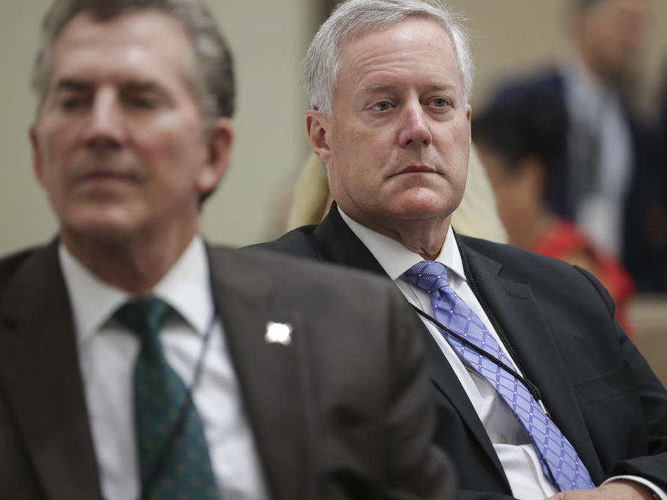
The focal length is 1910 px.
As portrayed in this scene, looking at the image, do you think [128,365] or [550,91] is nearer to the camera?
[128,365]

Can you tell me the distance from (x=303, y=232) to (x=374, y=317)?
1.29m

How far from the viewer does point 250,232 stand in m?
9.68

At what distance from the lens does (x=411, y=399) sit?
8.81ft

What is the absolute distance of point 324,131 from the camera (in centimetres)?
409

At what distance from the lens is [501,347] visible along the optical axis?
12.4 ft

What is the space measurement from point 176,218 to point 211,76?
0.68 feet

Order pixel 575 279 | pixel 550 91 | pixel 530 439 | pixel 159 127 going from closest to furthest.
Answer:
pixel 159 127
pixel 530 439
pixel 575 279
pixel 550 91

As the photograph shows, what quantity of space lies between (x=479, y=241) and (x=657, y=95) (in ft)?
25.4

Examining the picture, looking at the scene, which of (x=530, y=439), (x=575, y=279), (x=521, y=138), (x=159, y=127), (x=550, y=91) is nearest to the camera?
(x=159, y=127)

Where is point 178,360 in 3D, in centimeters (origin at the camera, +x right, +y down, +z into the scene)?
(-21, 15, 257)

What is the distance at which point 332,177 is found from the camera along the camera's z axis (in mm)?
4109

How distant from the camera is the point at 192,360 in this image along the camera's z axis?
2564 mm

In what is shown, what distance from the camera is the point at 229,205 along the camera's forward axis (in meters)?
9.42

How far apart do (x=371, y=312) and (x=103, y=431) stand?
461mm

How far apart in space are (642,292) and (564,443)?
7.00 metres

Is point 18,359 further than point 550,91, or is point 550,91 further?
point 550,91

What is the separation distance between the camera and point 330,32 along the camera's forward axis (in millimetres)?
3977

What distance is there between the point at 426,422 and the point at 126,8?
0.72 m

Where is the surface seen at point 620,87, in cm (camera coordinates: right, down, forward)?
(160, -90, 1059)

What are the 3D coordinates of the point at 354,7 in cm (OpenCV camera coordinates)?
(4, -50, 390)

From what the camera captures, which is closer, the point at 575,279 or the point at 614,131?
the point at 575,279

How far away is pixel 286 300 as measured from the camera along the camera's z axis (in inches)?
107
